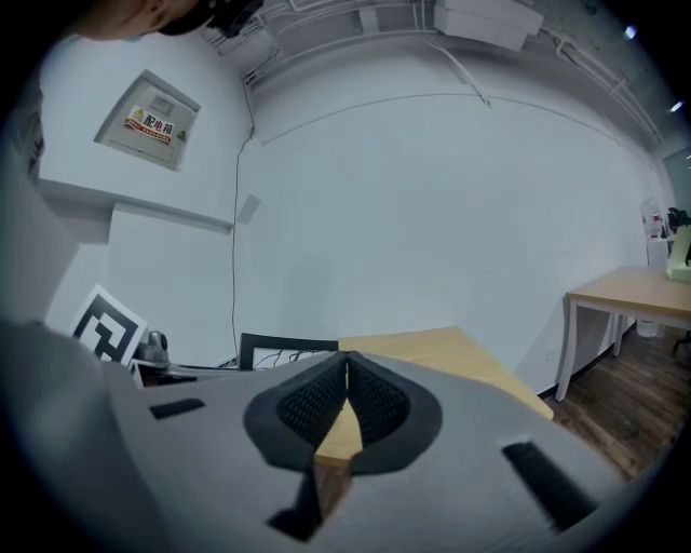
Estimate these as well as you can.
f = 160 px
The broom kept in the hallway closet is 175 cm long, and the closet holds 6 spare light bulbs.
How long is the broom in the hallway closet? The broom is 175 cm long.
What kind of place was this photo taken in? An indoor room, like an office
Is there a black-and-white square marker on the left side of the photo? Yes, a black-and-white square marker is on the left side.
The spot at pixel (243, 233) to the wooden table at (432, 352), how far, in millimetres? Reply in plain English. Taking depth into account, the spot at pixel (243, 233) and the wooden table at (432, 352) are 1202 mm apart.
What's the straight distance from the spot at pixel (452, 177) over to the spot at pixel (423, 135), in millimetres? Reply in plain English. From the spot at pixel (452, 177) to the spot at pixel (423, 135) it is 292 mm.
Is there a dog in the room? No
Find the distance between the spot at pixel (328, 390) and the spot at pixel (394, 127). Report lengths in millimetres. Reply in plain English. In the real scene, the spot at pixel (328, 390) and the spot at pixel (394, 127) are separated by 1110 mm, point to point.
